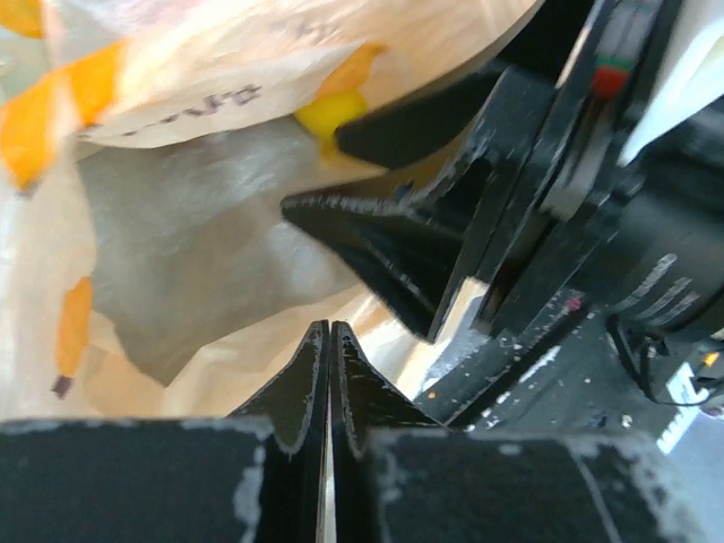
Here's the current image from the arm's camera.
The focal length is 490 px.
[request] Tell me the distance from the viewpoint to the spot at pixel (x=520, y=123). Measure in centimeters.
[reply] Around 10.0 cm.
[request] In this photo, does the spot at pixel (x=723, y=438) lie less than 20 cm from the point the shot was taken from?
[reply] No.
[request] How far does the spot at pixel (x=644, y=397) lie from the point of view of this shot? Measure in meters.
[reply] Around 0.373 m.
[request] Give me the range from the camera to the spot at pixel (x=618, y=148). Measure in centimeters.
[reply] Around 10.1 cm.
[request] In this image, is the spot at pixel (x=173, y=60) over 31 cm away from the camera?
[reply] No.
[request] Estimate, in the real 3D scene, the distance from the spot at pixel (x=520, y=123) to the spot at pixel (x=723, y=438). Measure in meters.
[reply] Around 0.451 m.
